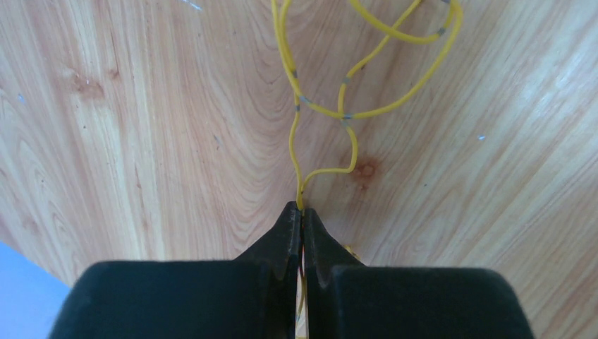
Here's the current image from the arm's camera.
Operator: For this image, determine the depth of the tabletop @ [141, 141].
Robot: 0.181 m.
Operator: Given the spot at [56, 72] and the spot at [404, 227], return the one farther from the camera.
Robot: The spot at [56, 72].
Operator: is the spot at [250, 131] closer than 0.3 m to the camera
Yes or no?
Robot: Yes.
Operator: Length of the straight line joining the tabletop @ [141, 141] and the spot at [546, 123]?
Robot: 0.194 m.
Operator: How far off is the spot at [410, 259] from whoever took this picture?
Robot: 0.140 m.
